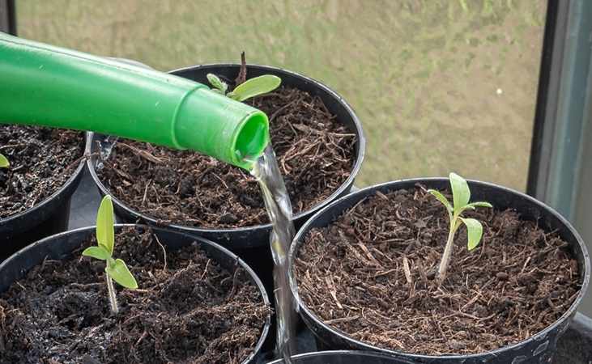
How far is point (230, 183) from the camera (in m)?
0.743
